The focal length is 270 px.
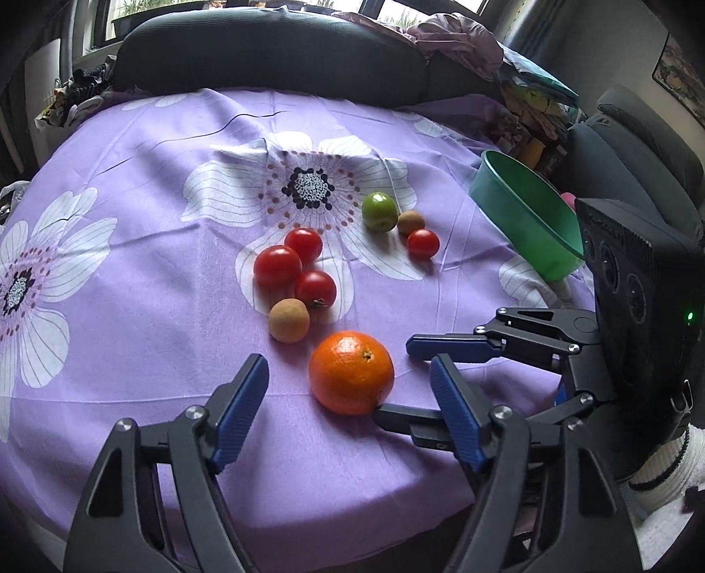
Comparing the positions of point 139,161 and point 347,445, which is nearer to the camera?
point 347,445

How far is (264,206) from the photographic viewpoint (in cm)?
20.8

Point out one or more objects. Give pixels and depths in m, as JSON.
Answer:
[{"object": "brown fruit", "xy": [289, 319], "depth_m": 0.146}, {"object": "bench", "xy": [132, 353], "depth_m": 0.104}, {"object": "lone tomato", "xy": [423, 244], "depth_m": 0.226}, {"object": "orange", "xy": [351, 373], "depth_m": 0.120}, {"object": "green fruit", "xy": [379, 211], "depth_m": 0.223}, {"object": "green bowl", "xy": [525, 220], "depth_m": 0.223}]

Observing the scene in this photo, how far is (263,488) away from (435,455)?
8.5cm

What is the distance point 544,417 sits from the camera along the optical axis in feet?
0.271

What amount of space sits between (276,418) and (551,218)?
0.447 metres

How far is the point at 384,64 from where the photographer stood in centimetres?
45.8

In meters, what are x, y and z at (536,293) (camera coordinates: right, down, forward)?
(0.173, 0.005, 0.214)

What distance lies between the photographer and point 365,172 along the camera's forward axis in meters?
0.260

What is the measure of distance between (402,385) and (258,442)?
90 millimetres

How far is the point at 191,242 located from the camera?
0.478 feet

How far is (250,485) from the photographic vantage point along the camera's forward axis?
0.087 m

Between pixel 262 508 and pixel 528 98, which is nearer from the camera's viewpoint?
pixel 262 508

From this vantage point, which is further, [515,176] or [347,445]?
[515,176]

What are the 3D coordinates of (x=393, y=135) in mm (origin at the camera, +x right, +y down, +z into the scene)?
(66, -254, 396)

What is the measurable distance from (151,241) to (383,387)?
0.173 meters

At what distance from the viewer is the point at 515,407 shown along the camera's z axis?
14.9 centimetres

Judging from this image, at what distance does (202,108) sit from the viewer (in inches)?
11.84
